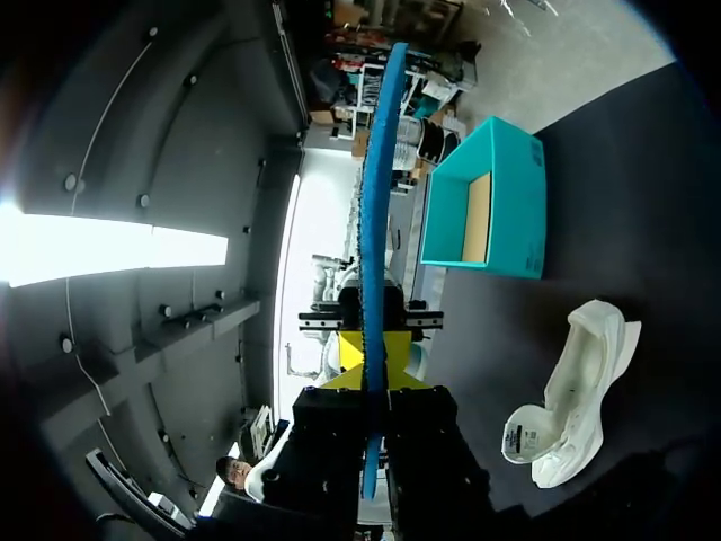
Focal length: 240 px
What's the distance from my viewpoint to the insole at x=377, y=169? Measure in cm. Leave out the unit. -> 7.1
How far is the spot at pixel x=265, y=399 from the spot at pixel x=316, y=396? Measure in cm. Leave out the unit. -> 623.4
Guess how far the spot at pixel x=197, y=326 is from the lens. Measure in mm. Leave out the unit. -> 2453
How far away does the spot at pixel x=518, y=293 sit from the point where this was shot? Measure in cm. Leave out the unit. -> 43.6
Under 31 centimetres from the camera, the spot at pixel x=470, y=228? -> no
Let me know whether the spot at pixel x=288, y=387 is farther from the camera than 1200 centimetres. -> no
